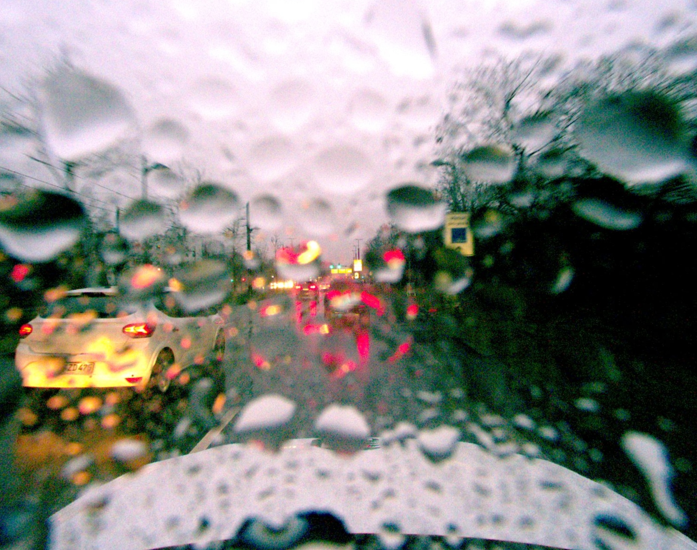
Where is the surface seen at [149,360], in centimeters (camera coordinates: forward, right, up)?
(499, -240, -102)

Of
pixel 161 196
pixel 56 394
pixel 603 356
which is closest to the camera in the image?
pixel 56 394

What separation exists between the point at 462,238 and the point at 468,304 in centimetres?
467

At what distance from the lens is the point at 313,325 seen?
1586cm

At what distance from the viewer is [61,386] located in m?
4.26

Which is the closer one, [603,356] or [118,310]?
[118,310]

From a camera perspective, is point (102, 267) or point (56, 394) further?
point (102, 267)

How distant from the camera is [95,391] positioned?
4.31m

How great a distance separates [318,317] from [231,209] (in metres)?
18.0

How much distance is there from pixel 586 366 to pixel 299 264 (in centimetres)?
7242

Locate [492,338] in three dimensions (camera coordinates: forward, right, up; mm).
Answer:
(9762, 3322, -1447)

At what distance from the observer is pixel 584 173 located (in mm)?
17749

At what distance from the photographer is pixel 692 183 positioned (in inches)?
438

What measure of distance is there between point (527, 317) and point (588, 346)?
4371mm

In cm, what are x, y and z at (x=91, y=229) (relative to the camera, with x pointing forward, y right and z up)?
(3170, -1971, 344)

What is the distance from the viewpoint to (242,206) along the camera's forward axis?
31.0 metres

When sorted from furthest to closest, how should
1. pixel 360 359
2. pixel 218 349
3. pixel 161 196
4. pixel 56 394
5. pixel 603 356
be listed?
1. pixel 161 196
2. pixel 360 359
3. pixel 218 349
4. pixel 603 356
5. pixel 56 394

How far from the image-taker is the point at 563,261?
19.4m

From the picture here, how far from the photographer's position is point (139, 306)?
4938 mm

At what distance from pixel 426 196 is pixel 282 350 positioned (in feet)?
33.0

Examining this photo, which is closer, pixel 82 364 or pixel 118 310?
pixel 82 364

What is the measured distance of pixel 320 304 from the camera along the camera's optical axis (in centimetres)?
1611

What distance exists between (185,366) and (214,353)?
1400 millimetres
